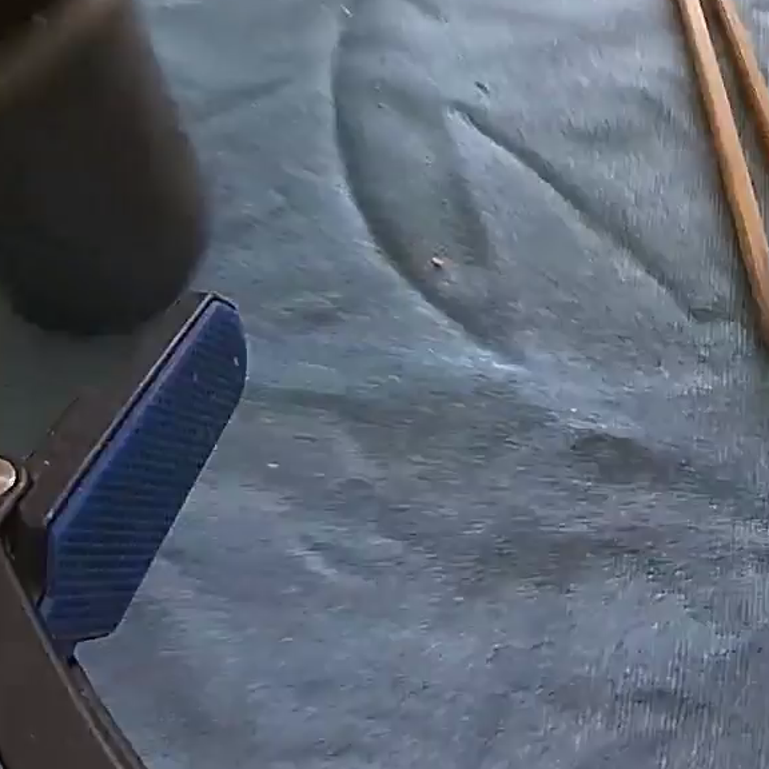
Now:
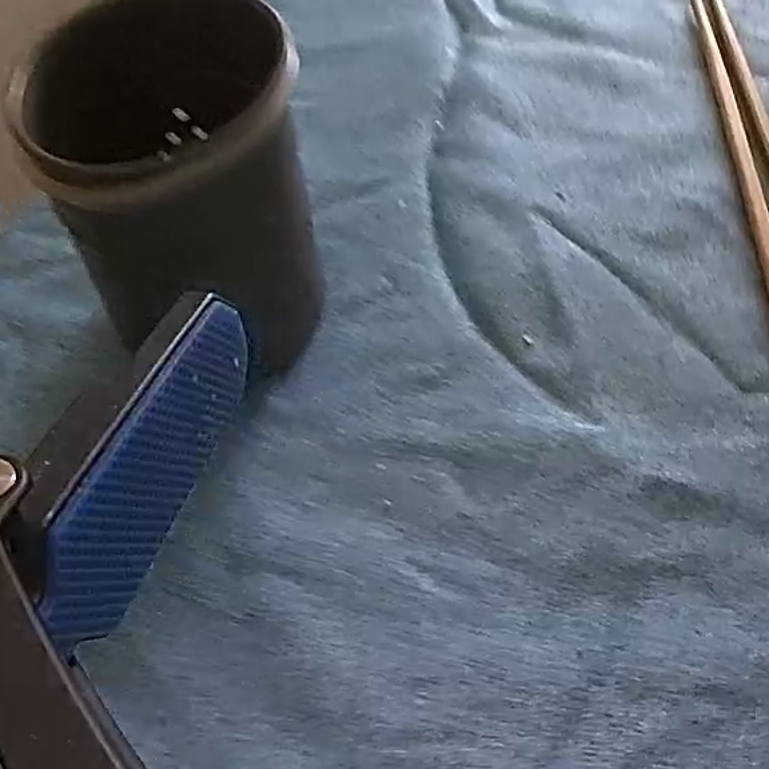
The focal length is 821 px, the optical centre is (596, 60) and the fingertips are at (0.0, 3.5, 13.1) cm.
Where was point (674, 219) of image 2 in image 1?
[617, 110]
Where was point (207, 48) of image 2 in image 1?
out of view
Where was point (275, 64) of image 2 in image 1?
out of view
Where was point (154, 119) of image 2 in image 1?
out of view
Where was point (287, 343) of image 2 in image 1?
[162, 276]
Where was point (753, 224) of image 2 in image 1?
[711, 115]
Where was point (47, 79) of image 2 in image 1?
out of view
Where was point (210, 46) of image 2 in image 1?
out of view
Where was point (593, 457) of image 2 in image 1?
[514, 406]
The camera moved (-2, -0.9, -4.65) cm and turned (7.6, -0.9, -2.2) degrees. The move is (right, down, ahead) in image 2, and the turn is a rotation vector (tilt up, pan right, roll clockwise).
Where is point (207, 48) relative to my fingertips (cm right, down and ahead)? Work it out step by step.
Match in image 1: out of view, so can't triangulate
Depth: about 22.5 cm
Right of the camera: about -11.6 cm
Down from the camera: about -0.3 cm
From the fingertips = (right, down, depth) - fingertips = (-11.6, -0.3, 22.5) - (0.0, 3.5, 13.1) = (-11.6, -3.8, 9.4) cm
Between the fingers? no
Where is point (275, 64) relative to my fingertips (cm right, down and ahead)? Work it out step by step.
Match in image 1: out of view, so can't triangulate
Depth: about 19.8 cm
Right of the camera: about -8.2 cm
Down from the camera: about 0.1 cm
From the fingertips = (right, down, depth) - fingertips = (-8.2, 0.1, 19.8) - (0.0, 3.5, 13.1) = (-8.2, -3.4, 6.7) cm
Between the fingers? no
